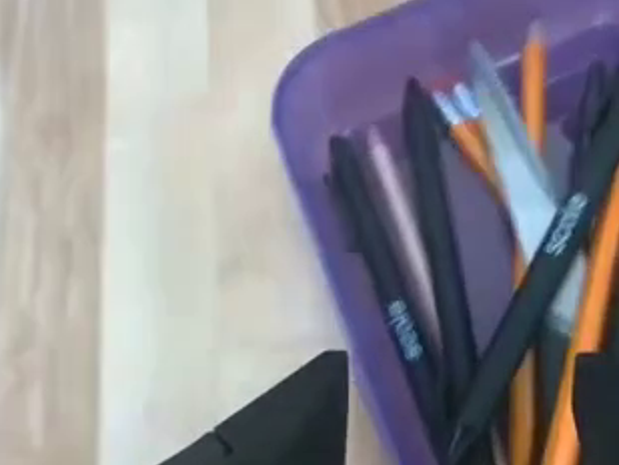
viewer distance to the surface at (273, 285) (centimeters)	22.6
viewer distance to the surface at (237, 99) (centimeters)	25.6
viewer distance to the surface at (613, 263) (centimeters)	16.7
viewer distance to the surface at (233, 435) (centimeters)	7.4
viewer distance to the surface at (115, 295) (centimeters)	24.2
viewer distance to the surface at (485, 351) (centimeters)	17.7
